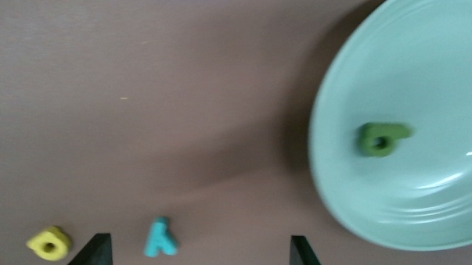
[request] Scanning sideways across the image, starting from which edge, left or right, would the green plate at pixel (409, 200) turn up later?
A. left B. right
[reply] A
[request] Would the dark green stem-and-bowl letter sit on the right once the photo is rotated through 180 degrees?
A. yes B. no
[reply] B
[request] Pushing the dark green stem-and-bowl letter from its left side in the image, would it travel toward the edge or the middle of the photo?
A. the edge B. the middle
[reply] A
